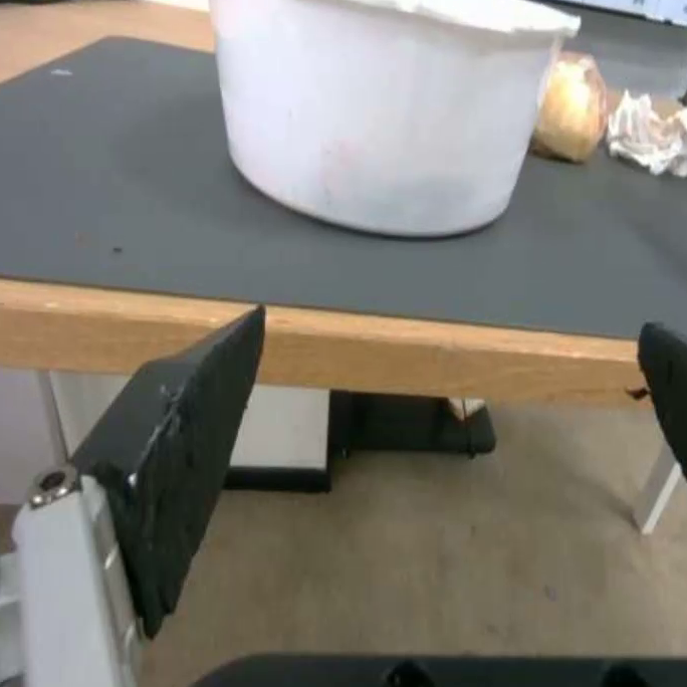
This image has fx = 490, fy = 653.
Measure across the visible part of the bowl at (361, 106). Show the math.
Physical span: about 17.1 cm
Opposite edges: (223, 106), (536, 106)
Span in the image = 536 - 223 = 313 px
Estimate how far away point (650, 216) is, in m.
0.364
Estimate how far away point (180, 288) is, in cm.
20.3
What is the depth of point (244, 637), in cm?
89.9
